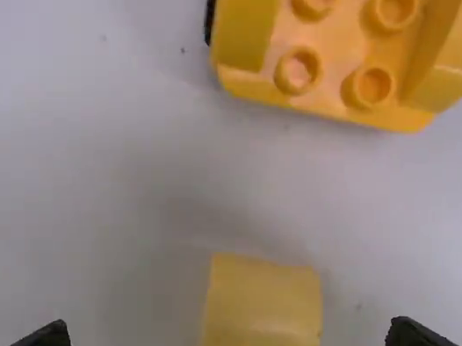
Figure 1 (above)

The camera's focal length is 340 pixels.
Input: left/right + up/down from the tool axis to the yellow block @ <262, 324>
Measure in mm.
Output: 8 mm to the right, then 11 mm up
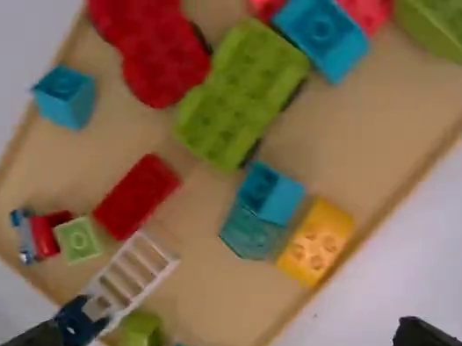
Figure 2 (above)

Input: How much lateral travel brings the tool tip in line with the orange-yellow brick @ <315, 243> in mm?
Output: 60 mm to the right
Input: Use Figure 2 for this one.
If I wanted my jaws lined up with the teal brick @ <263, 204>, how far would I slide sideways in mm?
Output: 23 mm to the right
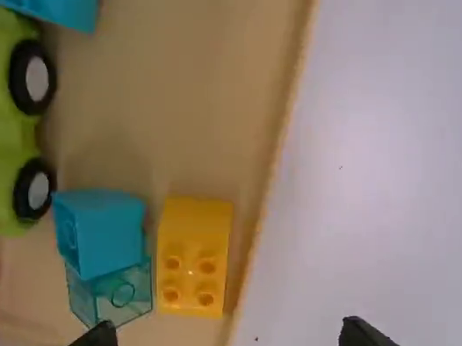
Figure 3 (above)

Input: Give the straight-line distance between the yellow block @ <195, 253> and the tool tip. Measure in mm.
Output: 64 mm
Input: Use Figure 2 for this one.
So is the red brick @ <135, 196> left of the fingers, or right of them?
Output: left
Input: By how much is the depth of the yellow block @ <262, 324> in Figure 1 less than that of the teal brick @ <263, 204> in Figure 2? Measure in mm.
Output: 146 mm
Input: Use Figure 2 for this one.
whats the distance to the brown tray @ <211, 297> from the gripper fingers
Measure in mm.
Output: 194 mm
